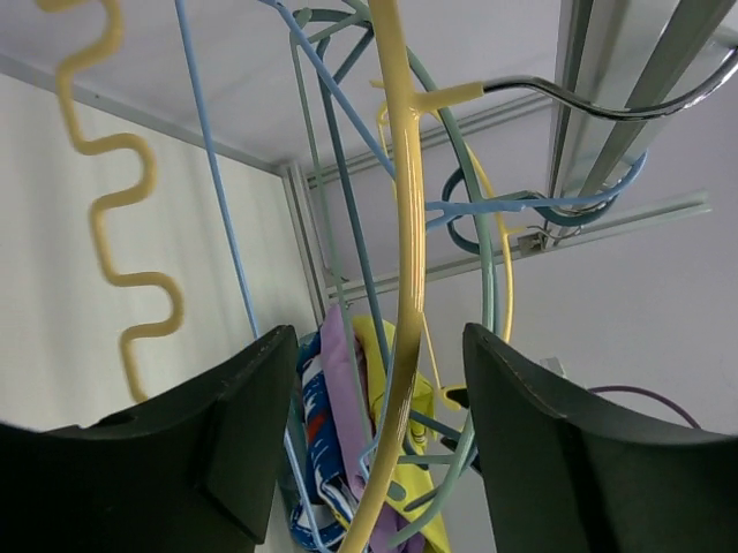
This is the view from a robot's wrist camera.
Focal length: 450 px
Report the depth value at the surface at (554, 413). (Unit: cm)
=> 7.8
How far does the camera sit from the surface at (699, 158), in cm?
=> 83.3
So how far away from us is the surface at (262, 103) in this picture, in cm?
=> 71.0
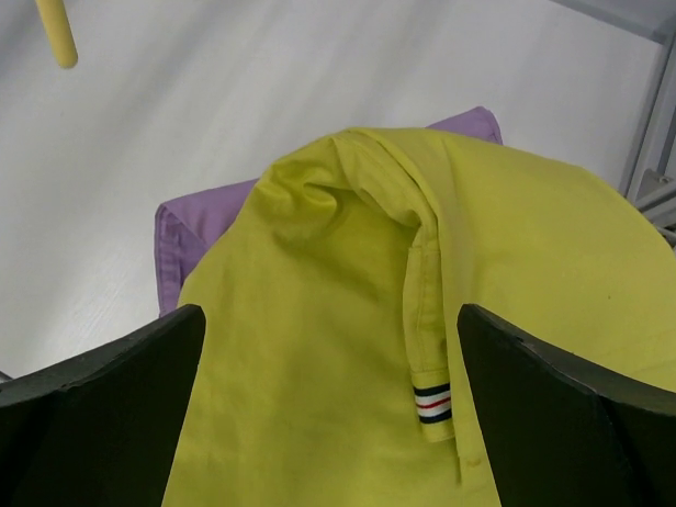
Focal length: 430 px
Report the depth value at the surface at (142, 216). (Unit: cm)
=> 48.7
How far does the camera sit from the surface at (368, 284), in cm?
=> 25.9
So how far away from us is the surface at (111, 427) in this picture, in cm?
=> 8.8
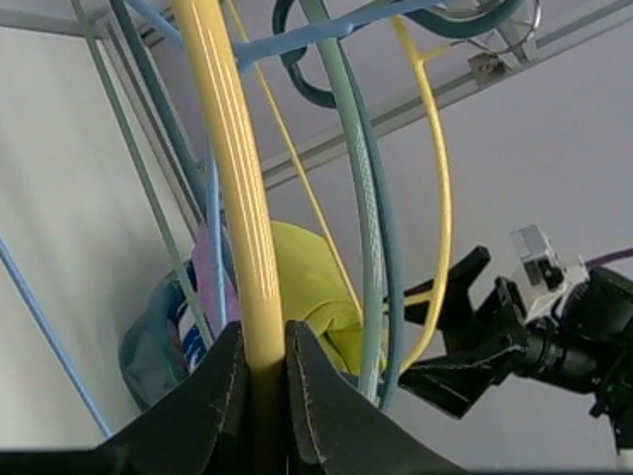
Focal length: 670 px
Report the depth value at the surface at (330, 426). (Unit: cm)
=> 8.8
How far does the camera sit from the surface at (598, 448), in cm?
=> 93.3
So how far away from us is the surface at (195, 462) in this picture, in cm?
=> 7.4
